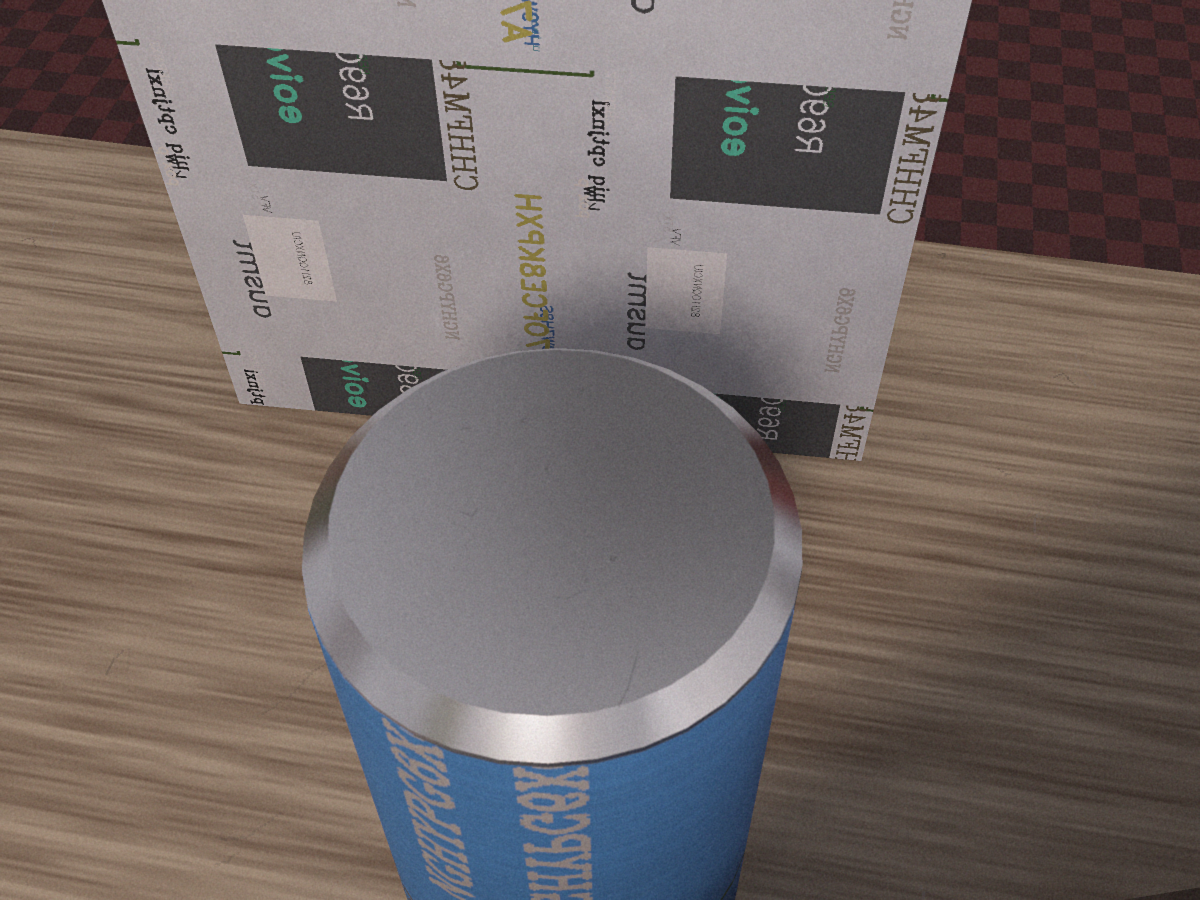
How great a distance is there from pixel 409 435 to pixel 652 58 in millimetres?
104

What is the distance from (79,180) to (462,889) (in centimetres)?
28.9

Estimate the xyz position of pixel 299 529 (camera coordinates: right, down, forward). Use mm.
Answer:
(-73, 19, 322)

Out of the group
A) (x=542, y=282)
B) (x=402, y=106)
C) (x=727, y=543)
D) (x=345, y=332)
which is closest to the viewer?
(x=727, y=543)

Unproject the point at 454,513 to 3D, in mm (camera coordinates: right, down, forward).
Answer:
(-19, 8, 173)

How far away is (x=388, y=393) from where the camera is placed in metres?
0.335

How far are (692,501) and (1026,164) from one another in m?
1.516

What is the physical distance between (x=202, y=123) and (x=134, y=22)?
2.5cm

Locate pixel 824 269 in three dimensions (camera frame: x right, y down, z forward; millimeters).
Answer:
(48, -39, 284)

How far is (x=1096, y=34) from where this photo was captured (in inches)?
67.92

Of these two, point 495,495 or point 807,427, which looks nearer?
point 495,495

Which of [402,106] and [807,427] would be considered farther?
[807,427]

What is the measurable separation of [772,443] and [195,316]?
0.163 m

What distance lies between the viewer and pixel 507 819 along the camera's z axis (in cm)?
16.9

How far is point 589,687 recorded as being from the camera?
15.7 centimetres

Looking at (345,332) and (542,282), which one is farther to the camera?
(345,332)

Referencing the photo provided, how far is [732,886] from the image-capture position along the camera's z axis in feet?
0.766

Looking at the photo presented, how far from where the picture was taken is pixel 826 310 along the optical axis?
0.962ft

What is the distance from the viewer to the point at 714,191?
27.1cm

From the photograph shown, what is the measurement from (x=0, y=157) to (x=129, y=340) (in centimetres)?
9.6

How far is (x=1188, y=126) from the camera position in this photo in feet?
5.271

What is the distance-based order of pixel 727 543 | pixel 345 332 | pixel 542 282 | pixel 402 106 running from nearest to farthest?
pixel 727 543
pixel 402 106
pixel 542 282
pixel 345 332

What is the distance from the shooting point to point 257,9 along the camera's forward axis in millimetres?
250
